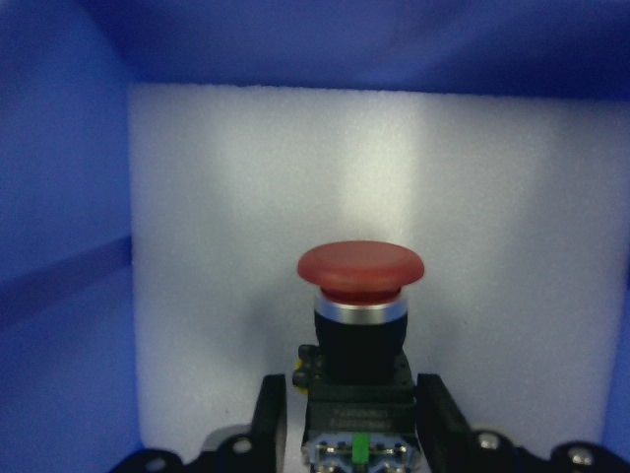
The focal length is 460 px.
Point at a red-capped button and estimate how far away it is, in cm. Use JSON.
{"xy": [359, 273], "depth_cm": 13.3}
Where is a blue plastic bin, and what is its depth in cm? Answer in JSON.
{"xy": [71, 54], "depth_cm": 12.1}
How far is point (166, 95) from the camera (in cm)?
15.4
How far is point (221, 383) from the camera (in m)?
0.171
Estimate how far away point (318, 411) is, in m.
0.141
